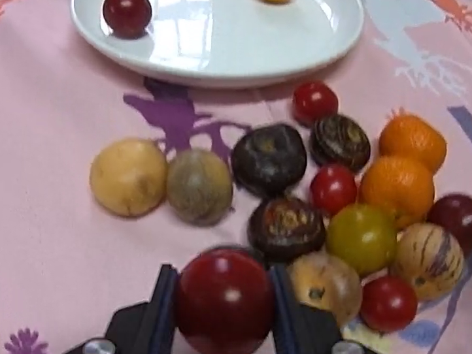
- Which of the larger red fruit at <223, 298> or the round small fruit at <129, 172> survives longer if the picture is cropped downward from its top?
- the larger red fruit
- If this photo were flipped top-to-bottom, would the round small fruit at <129, 172> be to the left or right of the larger red fruit at <223, 298>?
- left
- If someone blew on the dark red fruit at <125, 9> from the side facing away from the middle of the photo, which way would it drift in the image, left or right?
- right
- If the arm picks up objects in order from the right of the image to the left, which does it grab first, the larger red fruit at <223, 298> or the dark red fruit at <125, 9>?
- the larger red fruit
- Counting pixel rows from the top of the image, which of the dark red fruit at <125, 9> or the larger red fruit at <223, 298> has the higher row index?
- the larger red fruit
- Would a camera move just long enough to touch the larger red fruit at <223, 298> be too short to touch the round small fruit at <129, 172>?
- yes
